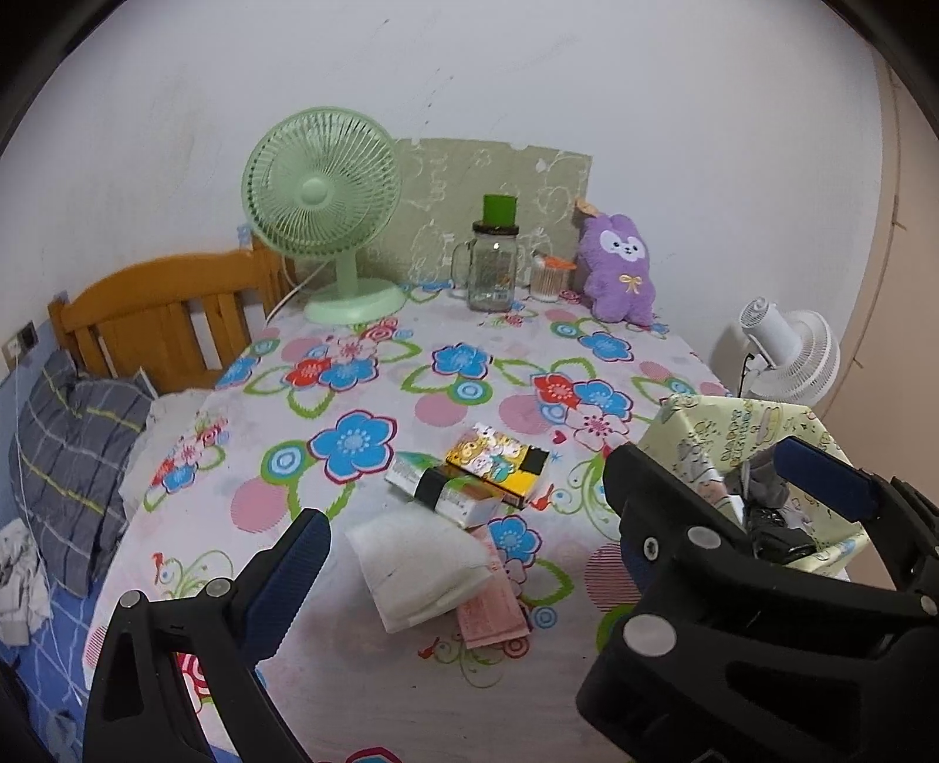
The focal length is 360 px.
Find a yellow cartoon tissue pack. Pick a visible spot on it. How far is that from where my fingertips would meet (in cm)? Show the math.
Where the fingertips would meet: at (472, 504), depth ≈ 13.1 cm
Yellow cartoon tissue pack: at (510, 465), depth ≈ 28.0 cm
Forward = object depth − fingertip depth = 28.0 − 13.1 = 14.9 cm
Right of the fingertips ≈ 2.9 cm
Down from the fingertips ≈ 0.8 cm
Total distance = √(forward² + right² + down²) = √(14.9² + 2.9² + 0.8²) = 15.2 cm
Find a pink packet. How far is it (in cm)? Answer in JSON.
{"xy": [490, 618], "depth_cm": 19.7}
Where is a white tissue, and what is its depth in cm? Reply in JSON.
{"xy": [422, 565], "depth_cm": 19.7}
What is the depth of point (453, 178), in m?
0.549
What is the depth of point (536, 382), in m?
0.416
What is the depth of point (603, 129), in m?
0.486
